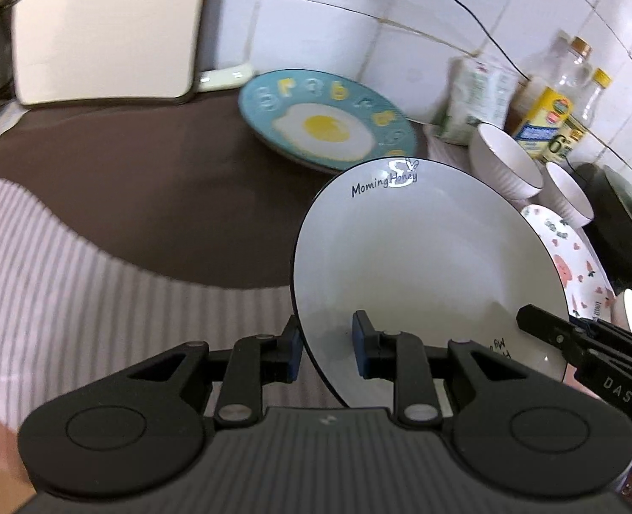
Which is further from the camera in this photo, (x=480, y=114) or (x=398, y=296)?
(x=480, y=114)

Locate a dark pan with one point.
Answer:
[619, 213]

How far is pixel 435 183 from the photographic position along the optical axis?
218 millimetres

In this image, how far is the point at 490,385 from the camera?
2.54 inches

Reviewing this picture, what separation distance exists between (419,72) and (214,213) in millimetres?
325

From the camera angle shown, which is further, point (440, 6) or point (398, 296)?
point (440, 6)

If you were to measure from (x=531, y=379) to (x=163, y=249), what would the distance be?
0.244 meters

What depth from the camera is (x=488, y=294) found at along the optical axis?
19.6 cm

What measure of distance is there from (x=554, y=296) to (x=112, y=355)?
0.312 meters

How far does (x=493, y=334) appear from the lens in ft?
0.591

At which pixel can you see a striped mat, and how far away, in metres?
[89,290], 0.195 metres

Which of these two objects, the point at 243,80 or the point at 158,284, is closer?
the point at 158,284

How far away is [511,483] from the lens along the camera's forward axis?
0.121 ft

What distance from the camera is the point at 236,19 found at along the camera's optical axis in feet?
0.930

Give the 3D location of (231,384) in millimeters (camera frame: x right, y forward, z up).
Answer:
(-21, 73, -32)

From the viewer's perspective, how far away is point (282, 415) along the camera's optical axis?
0.062 metres

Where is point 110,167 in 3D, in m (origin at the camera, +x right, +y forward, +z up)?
(-0.197, 0.251, 0.084)

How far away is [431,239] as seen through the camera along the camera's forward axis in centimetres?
20.7

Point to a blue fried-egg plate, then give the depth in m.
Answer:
(326, 121), 0.348 m

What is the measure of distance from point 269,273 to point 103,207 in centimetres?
15.9
